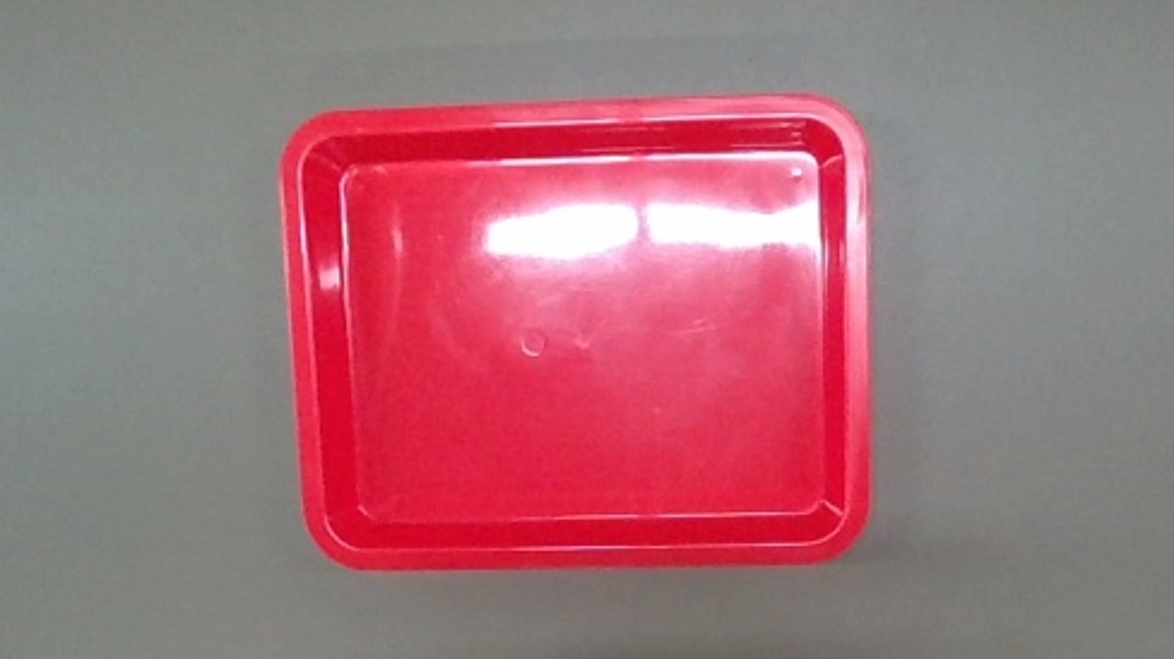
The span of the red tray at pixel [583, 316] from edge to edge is 13.0 inches.
